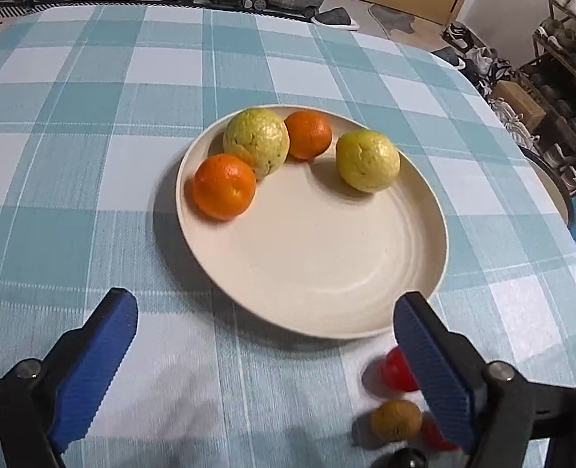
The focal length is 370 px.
1. Can you tell me whether pixel 516,226 or pixel 129,382 is closer to the camera? Reply in plain English.
Pixel 129,382 is the nearer one.
2. Determine the additional camera distance of pixel 355,39 over pixel 242,56. Reply in plain English.
by 12cm
3. Pixel 36,78 is how far from pixel 516,226? Reply in plain English.
My estimate is 58cm.
4. Depth check: which is nearer the camera, pixel 522,115 or pixel 36,78? Reply in plain English.
That would be pixel 36,78.
